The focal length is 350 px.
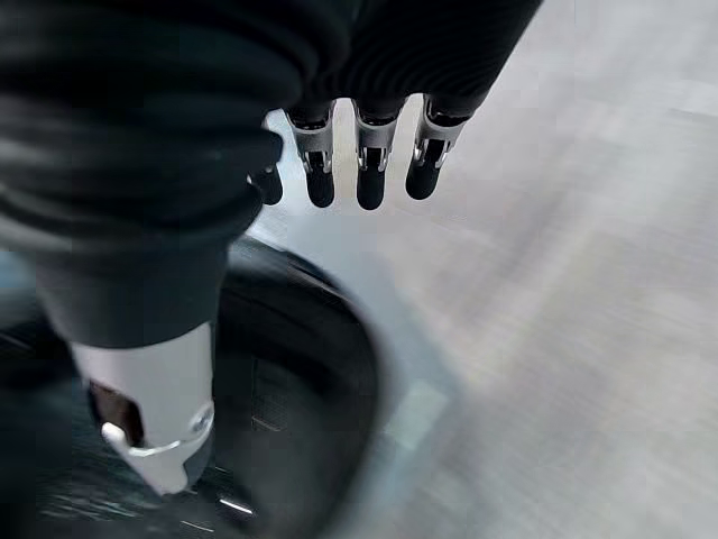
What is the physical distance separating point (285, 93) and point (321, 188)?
0.13 metres

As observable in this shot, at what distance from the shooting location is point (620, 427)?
18.5cm

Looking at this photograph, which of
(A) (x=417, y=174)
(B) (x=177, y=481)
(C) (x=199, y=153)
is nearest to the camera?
(C) (x=199, y=153)

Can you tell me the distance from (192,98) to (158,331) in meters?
0.04

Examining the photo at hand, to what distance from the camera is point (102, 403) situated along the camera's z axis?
0.240ft

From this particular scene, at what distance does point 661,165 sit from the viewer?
0.21 metres

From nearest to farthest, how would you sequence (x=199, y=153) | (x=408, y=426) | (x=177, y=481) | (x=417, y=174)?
(x=199, y=153), (x=177, y=481), (x=417, y=174), (x=408, y=426)

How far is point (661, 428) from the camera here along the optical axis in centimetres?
18.0

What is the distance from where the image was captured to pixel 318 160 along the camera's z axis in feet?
0.53

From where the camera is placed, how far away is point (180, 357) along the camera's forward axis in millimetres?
70

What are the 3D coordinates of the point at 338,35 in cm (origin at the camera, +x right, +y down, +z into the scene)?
(-0.1, -4.6, 6.5)

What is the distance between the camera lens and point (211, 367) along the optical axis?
86 mm

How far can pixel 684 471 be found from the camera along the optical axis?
17.3 centimetres

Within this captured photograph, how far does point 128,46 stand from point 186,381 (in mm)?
61

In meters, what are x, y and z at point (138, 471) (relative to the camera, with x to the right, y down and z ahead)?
(-0.050, 0.045, 0.087)

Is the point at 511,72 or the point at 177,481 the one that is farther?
the point at 511,72

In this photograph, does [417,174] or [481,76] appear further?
[417,174]

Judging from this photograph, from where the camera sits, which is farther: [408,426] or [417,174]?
[408,426]

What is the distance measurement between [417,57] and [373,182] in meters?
0.11

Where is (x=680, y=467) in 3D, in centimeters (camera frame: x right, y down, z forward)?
(16.8, 9.0, 17.3)

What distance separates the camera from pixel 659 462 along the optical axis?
17.6cm

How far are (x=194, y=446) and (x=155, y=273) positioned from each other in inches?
2.36

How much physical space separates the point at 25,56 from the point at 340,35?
4.8cm
